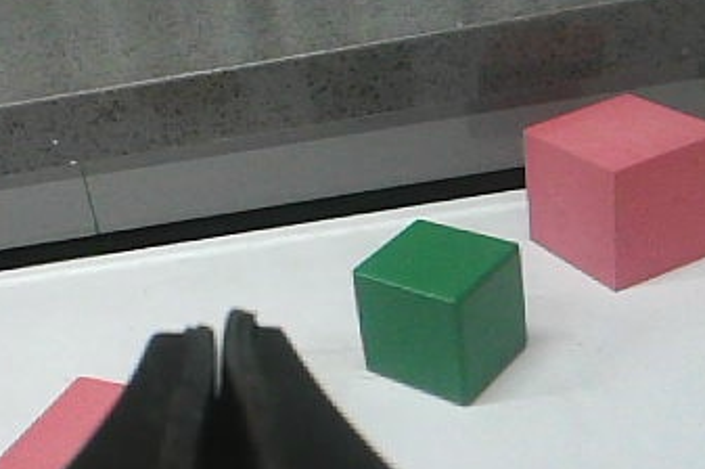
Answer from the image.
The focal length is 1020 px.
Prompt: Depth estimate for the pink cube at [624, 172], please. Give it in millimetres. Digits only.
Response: 433

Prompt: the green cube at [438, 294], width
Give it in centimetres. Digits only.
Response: 7.4

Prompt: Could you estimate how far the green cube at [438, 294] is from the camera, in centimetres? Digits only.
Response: 39.1

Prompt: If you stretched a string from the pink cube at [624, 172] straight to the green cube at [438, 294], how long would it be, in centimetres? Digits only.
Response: 10.7

